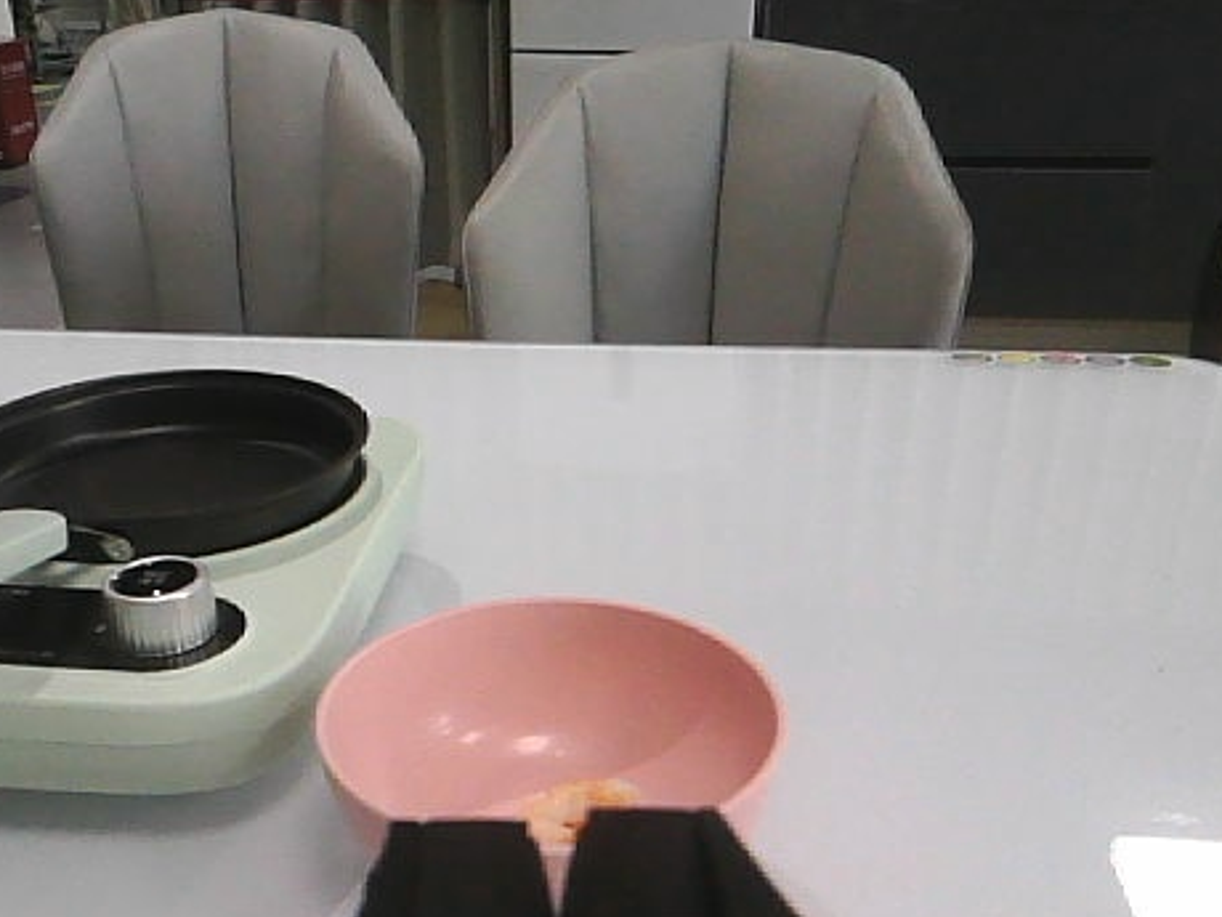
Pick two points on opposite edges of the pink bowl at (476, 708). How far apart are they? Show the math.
Actual span ≈ 13.0 cm
Opposite edges: (317, 728), (778, 708)
Span in the image = √((778 − 317)² + (728 − 708)²) = 461 px
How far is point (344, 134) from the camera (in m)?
1.694
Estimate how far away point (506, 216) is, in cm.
126.2
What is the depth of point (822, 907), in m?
0.382
